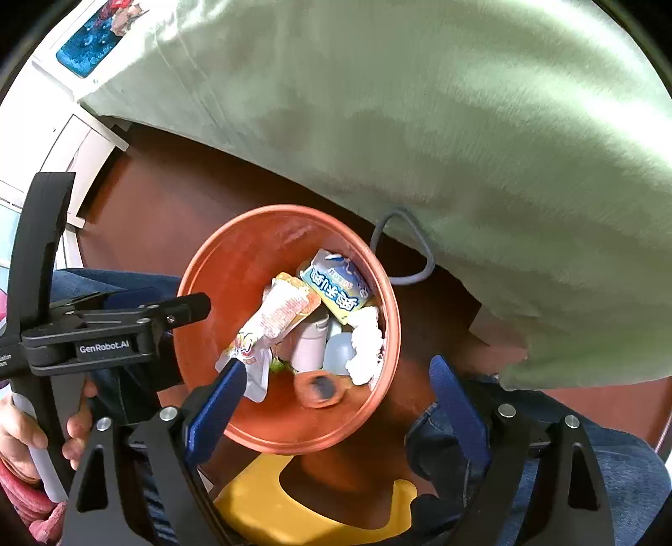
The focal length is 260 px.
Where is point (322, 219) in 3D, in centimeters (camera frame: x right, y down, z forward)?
(-1.5, -6.7, 23.1)

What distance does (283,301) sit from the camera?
26.7 cm

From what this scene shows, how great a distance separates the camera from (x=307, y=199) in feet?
1.808

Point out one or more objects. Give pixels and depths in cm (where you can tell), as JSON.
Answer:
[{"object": "grey cable", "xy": [425, 247]}, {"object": "orange rolled cup", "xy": [320, 388]}, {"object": "green cloth", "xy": [420, 126], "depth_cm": 10.0}, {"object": "orange round bin", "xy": [218, 277], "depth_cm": 29.5}, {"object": "orange-and-white drink pouch", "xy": [273, 323], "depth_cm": 25.9}]

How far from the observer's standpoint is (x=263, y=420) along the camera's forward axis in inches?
10.39

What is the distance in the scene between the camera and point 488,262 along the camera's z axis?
157mm

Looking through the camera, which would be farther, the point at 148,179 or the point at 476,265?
the point at 148,179

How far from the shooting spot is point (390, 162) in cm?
14.1

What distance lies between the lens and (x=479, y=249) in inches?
6.06

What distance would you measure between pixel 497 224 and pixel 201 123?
14.27 inches

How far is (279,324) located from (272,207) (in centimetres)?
12.0

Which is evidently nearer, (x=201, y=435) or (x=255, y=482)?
(x=201, y=435)

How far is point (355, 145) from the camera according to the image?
14.7 centimetres

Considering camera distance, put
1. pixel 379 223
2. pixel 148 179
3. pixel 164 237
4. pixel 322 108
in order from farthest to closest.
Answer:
pixel 148 179
pixel 164 237
pixel 379 223
pixel 322 108

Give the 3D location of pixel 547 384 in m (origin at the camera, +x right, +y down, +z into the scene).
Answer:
(0.201, 0.090, 0.175)

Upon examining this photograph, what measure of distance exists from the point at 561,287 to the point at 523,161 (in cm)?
8.3

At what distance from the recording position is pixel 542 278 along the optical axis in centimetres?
11.9

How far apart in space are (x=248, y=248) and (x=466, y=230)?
243mm
